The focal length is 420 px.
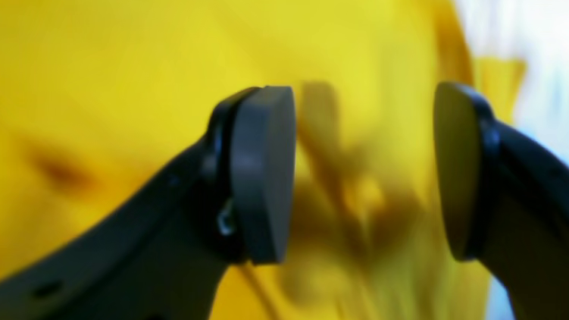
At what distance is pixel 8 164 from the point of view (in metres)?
0.211

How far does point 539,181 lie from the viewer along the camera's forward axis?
67mm

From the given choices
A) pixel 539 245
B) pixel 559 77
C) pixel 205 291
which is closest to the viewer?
pixel 539 245

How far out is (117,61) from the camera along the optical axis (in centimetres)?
20.2

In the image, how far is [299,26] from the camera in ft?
0.621

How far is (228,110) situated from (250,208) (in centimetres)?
2.2

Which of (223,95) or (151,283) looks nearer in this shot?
(151,283)

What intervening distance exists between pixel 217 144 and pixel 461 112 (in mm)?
55

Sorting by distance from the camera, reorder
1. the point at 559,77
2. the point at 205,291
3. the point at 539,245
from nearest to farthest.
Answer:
the point at 539,245
the point at 205,291
the point at 559,77

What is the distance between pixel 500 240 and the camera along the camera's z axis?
0.082 m

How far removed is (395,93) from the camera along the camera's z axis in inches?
7.25

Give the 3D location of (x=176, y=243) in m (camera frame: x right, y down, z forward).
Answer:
(-0.019, 0.014, 0.080)

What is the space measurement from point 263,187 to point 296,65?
11.3 centimetres

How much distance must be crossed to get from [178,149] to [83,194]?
47 millimetres

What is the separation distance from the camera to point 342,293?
19.3cm

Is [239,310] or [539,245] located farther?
[239,310]

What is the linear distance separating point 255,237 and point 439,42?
13.6cm

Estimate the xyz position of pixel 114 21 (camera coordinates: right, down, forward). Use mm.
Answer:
(-76, -64, 201)

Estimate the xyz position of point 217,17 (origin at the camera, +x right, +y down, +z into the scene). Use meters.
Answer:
(-0.030, -0.066, 0.195)

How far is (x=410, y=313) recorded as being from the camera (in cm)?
19.1

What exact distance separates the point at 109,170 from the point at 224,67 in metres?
0.070

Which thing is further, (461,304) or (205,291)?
(461,304)

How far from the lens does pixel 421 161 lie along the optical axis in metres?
0.184
